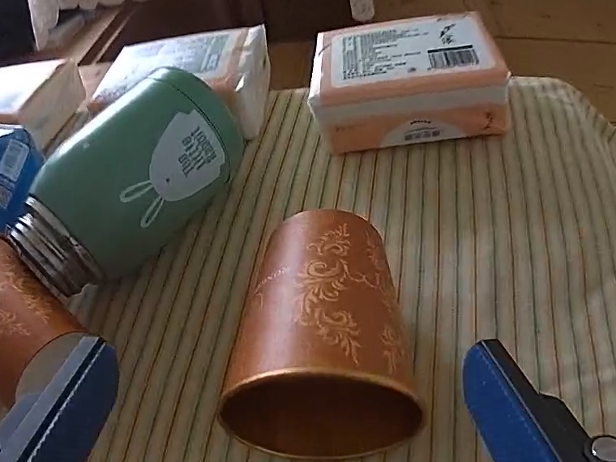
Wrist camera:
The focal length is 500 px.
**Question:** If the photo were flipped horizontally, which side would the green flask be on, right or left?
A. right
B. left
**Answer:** A

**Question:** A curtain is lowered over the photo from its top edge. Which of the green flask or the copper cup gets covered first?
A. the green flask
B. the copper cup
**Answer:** A

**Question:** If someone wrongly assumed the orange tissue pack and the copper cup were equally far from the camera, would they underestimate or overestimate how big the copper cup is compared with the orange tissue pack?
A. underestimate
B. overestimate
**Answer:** B

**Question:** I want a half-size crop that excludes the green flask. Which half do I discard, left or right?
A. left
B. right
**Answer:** A

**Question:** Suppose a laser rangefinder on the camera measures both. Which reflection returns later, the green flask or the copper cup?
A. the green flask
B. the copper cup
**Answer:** A

